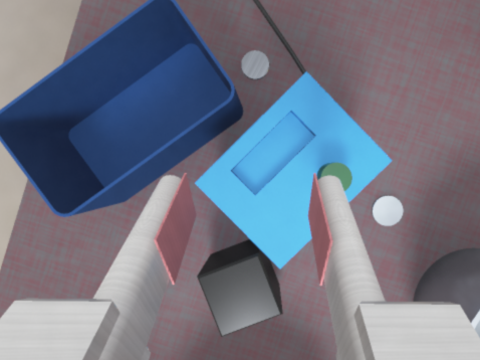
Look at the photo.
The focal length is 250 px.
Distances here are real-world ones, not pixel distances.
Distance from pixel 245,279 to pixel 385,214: 11.2cm
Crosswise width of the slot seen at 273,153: 1.7cm
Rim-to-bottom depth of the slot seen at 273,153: 0.4cm
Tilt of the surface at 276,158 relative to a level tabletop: 0 degrees
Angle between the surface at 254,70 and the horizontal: 0 degrees
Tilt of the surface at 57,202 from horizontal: 89 degrees
